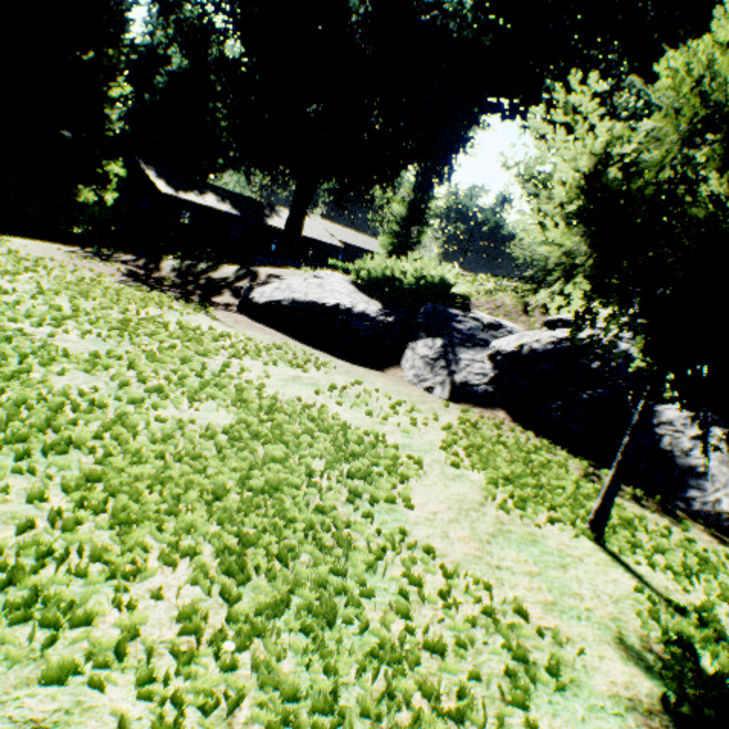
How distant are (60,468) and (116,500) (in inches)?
20.0

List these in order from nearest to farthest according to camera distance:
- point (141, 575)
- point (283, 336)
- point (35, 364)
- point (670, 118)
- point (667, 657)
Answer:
point (141, 575)
point (667, 657)
point (670, 118)
point (35, 364)
point (283, 336)

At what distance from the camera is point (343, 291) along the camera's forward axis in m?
10.5

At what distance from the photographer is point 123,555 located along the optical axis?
8.37ft

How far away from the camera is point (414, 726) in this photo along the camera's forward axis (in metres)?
2.12

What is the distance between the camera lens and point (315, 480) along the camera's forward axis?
13.1 ft

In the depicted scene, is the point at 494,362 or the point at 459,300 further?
the point at 459,300

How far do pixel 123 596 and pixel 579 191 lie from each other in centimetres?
409

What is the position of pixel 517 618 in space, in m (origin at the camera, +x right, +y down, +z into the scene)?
(0.93, 1.55, 3.14)

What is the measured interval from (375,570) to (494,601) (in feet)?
2.62

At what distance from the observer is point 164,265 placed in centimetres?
1287

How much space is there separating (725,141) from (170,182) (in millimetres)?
43914

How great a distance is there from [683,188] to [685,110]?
0.57 meters

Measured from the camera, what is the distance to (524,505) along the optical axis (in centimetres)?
465

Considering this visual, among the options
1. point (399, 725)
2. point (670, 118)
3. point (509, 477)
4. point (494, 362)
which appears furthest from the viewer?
point (494, 362)

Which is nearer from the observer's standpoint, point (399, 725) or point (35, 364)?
point (399, 725)

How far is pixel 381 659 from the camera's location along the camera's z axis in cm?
245

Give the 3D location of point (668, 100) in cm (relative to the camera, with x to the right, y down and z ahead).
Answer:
(218, -191, 348)

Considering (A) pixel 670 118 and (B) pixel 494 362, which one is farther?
(B) pixel 494 362

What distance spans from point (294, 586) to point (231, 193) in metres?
50.6

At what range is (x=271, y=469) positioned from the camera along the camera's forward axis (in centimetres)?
386

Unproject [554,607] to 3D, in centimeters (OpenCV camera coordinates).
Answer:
(124, 159, 338)

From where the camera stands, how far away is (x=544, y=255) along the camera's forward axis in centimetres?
417
